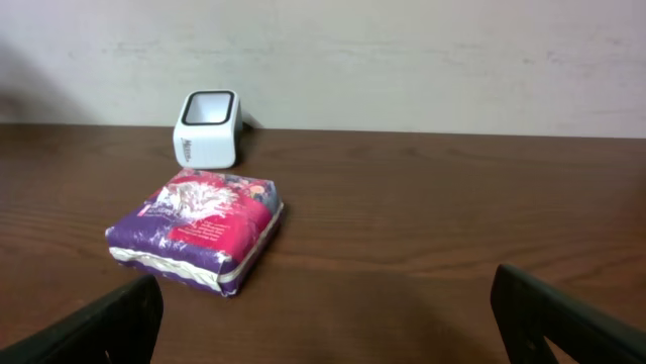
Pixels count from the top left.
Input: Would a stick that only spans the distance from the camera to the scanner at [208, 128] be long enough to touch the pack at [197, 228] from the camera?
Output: Yes.
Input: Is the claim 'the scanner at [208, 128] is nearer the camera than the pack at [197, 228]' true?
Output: No.
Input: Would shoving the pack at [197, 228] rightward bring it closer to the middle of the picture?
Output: Yes.
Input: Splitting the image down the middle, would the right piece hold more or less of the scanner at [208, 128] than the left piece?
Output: Less.
